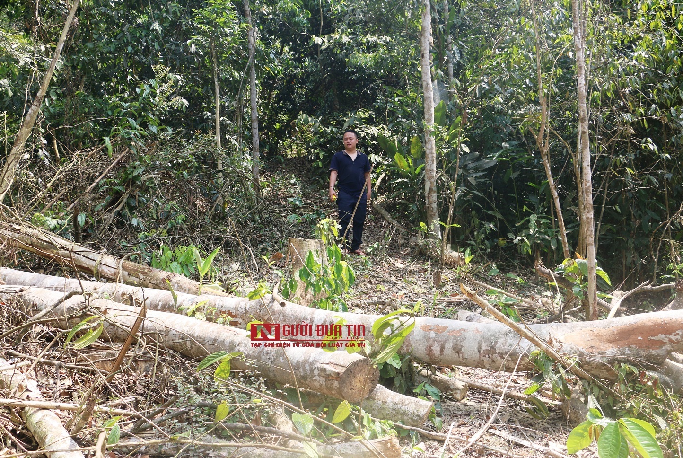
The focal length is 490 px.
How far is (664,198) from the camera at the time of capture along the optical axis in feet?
19.8

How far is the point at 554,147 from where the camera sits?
661 centimetres

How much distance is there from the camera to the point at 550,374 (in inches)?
108

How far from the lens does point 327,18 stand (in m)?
9.30

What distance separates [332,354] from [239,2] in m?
7.46

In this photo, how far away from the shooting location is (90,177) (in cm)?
557

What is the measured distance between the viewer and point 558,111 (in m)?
6.26

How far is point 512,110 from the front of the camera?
6.53 m

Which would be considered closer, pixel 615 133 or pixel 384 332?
pixel 384 332

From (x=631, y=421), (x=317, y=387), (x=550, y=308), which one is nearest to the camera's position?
(x=631, y=421)

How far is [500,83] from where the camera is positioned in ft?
20.5

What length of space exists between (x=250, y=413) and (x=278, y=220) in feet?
14.3

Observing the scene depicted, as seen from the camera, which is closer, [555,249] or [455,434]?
[455,434]

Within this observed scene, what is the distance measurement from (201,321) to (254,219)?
351cm

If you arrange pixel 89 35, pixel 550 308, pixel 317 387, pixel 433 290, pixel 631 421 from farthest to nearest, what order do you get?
pixel 89 35, pixel 433 290, pixel 550 308, pixel 317 387, pixel 631 421

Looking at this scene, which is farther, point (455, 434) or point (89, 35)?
point (89, 35)

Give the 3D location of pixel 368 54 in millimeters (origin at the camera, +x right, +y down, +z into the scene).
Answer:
(425, -2778, 7861)

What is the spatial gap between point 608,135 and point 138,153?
18.6ft

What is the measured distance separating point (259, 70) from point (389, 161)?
246cm

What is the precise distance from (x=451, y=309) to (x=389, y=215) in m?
2.84

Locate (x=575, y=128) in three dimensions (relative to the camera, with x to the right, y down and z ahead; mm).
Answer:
(2907, -1250, 6152)

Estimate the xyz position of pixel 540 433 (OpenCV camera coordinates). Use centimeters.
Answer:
(116, 118, 287)

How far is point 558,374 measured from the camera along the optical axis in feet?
9.13
